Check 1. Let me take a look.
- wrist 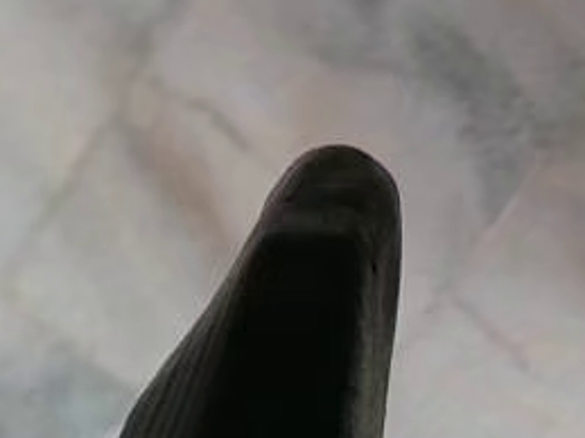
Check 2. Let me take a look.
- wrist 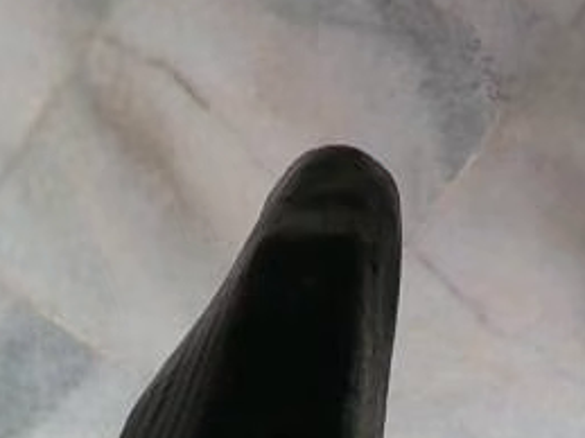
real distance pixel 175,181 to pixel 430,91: 21 cm.
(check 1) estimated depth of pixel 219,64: 72 cm.
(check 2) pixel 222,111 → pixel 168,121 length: 4 cm.
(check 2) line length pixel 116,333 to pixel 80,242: 7 cm.
